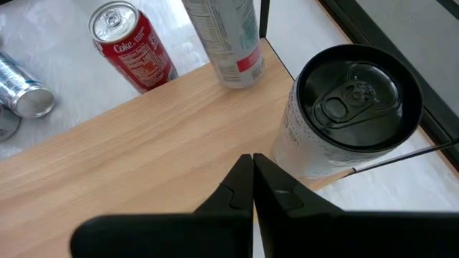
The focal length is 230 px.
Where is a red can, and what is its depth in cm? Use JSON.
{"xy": [126, 41], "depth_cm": 23.4}
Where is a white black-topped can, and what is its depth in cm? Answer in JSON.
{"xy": [353, 113], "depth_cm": 11.0}
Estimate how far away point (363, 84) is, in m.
0.113
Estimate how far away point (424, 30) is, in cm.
33.7
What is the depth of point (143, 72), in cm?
27.4
